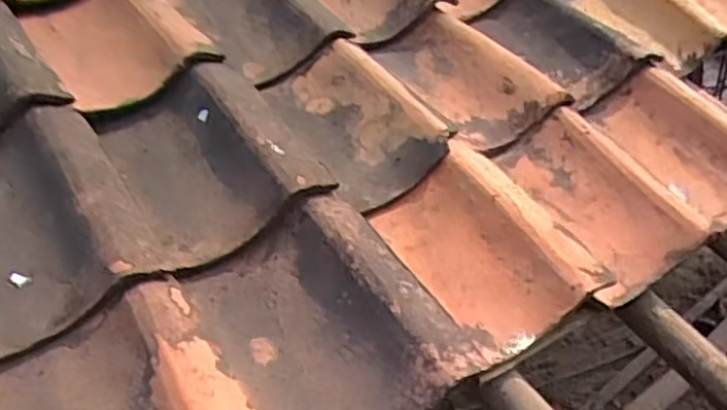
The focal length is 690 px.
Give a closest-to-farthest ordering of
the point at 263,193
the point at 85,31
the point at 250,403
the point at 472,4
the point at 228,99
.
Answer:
the point at 250,403, the point at 263,193, the point at 228,99, the point at 85,31, the point at 472,4

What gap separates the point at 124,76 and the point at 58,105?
109 millimetres

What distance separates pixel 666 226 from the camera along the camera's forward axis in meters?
0.84

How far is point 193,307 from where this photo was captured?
66.1 centimetres

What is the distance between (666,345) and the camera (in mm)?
793

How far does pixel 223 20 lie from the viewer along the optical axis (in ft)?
3.30

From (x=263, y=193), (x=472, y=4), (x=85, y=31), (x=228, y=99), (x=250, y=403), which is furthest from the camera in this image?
(x=472, y=4)

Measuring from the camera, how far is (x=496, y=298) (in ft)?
2.42

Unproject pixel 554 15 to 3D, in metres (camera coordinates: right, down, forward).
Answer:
(0.302, -0.299, 1.097)

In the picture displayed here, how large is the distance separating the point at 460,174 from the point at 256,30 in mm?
374

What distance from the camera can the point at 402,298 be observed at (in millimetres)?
676

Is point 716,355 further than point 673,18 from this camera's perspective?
No

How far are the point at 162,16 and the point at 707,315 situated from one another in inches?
49.96

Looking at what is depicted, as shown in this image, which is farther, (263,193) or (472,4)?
(472,4)

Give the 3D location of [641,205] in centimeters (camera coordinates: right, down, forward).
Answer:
(34.3, 0.1, 85.6)

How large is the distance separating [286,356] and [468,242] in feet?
0.78

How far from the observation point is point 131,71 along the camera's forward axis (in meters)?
0.86

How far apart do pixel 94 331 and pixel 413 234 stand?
0.35 metres

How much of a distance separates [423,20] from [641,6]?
0.37 m

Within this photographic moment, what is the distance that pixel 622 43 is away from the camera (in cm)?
102.1

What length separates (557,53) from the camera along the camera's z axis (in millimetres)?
1045

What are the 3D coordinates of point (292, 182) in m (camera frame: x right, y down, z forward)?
(-0.075, -0.023, 0.735)
